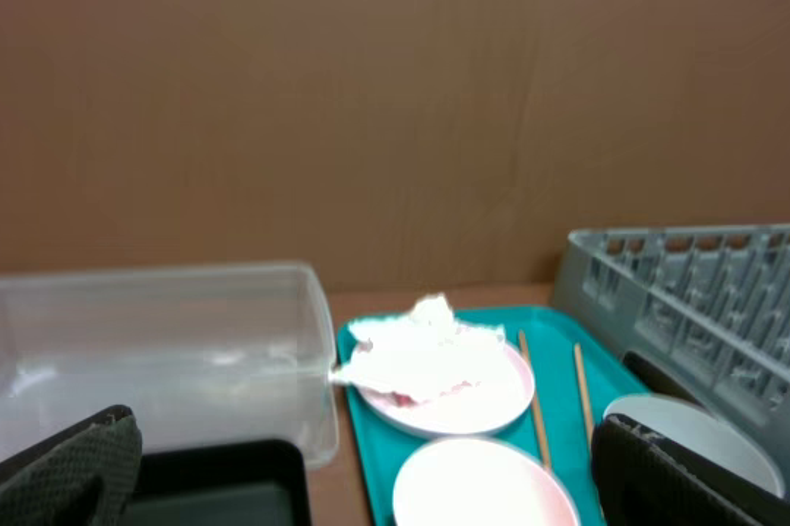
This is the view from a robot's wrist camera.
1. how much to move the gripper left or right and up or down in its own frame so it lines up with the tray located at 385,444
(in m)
right by 0.015 and down by 0.257
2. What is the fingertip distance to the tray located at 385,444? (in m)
0.350
